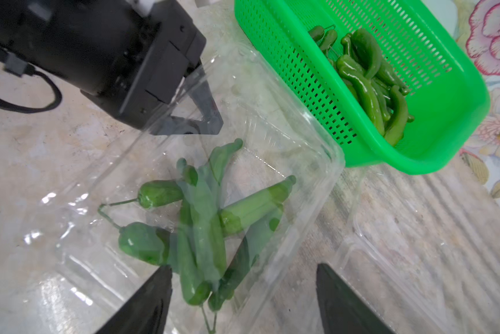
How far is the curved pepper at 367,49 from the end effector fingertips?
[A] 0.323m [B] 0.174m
A
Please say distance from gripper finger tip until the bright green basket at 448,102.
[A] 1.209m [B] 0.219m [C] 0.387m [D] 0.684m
C
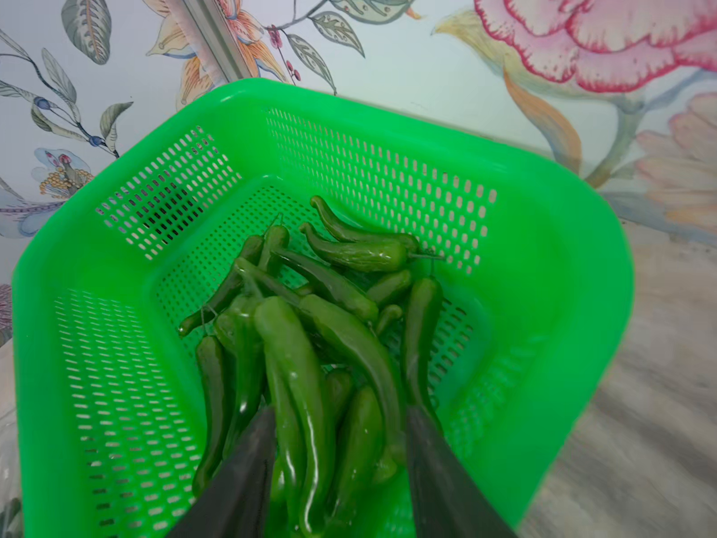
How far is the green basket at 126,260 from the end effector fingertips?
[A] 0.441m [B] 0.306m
B
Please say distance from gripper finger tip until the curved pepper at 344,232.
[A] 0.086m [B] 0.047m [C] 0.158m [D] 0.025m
C
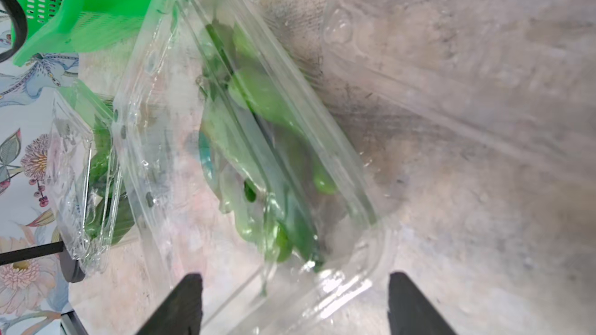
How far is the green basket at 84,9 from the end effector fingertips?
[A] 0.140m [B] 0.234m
B
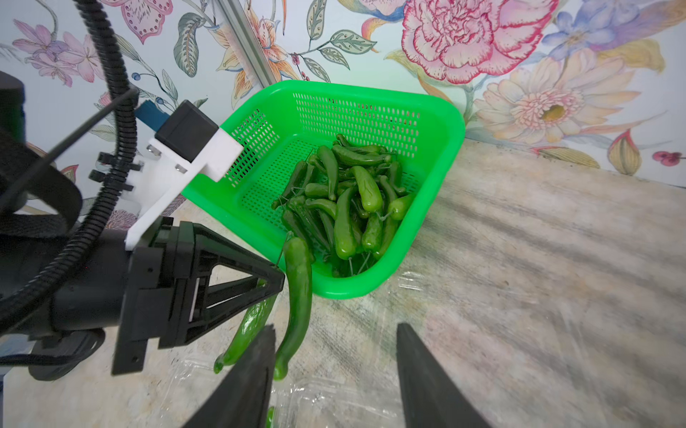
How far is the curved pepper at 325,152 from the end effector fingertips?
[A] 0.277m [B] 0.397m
A
